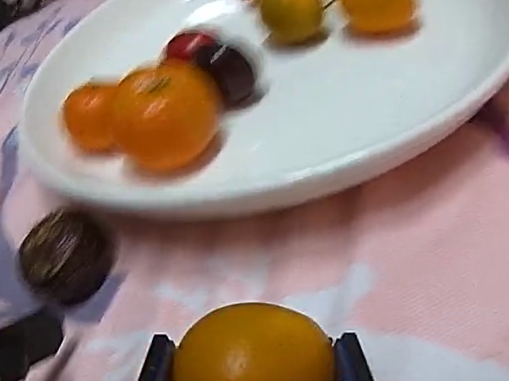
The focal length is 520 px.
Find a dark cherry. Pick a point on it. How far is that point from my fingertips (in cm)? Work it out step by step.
Where the fingertips would meet: at (263, 361), depth ≈ 12.9 cm
Dark cherry: at (225, 65), depth ≈ 21.9 cm
Ahead = object depth - fingertip depth = 21.9 - 12.9 = 9.0 cm
Right of the fingertips ≈ -1.5 cm
Down from the fingertips ≈ -10.3 cm
Straight-line distance = √(ahead² + right² + down²) = √(9.0² + (-1.5)² + (-10.3)²) = 13.8 cm
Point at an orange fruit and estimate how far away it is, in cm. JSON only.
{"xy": [254, 369], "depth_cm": 10.7}
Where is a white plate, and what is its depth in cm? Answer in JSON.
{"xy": [343, 110], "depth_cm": 21.5}
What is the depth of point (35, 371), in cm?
17.8
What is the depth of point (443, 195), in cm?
17.5
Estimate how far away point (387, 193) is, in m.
0.183
